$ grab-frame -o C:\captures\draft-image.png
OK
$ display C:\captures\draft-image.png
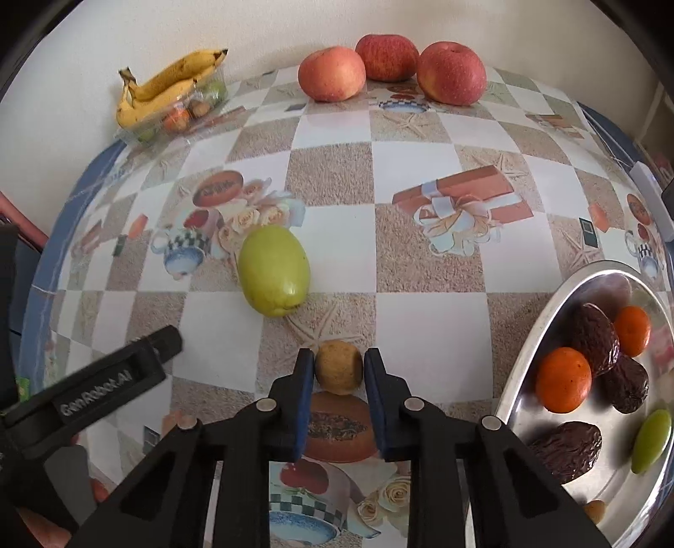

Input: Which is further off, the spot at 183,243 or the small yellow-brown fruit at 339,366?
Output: spot at 183,243
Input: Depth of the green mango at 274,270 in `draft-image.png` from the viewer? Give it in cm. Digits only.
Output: 12.3
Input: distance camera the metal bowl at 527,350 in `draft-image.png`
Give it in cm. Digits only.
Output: 9.0
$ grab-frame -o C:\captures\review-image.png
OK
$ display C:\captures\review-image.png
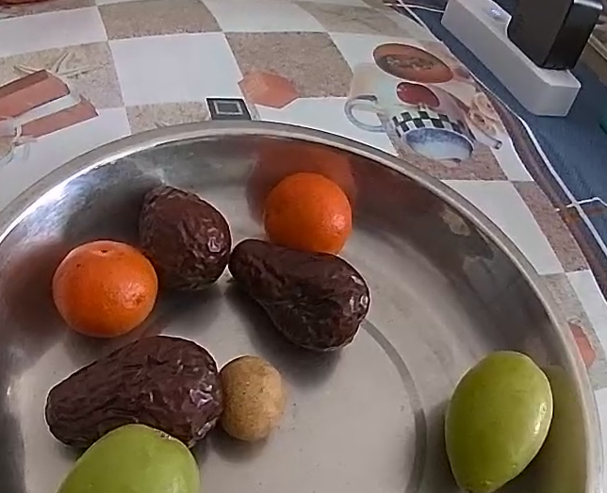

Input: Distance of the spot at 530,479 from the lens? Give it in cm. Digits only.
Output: 19.3
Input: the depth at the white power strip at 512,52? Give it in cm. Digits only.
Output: 38.7
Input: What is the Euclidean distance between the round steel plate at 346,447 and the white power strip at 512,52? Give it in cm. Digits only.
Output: 31.9
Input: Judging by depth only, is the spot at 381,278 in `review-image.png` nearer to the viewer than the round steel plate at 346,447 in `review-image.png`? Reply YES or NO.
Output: NO
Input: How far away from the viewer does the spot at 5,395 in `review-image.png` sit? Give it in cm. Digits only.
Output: 16.9
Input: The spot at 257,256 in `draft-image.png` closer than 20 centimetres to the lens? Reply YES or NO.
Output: YES
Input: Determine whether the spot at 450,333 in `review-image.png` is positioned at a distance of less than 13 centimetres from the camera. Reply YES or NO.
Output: NO
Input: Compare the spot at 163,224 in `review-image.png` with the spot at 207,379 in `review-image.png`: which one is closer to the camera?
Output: spot at 207,379 in `review-image.png`
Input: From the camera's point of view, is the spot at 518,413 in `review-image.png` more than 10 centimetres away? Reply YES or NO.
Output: YES
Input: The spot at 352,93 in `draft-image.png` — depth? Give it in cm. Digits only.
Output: 21.4
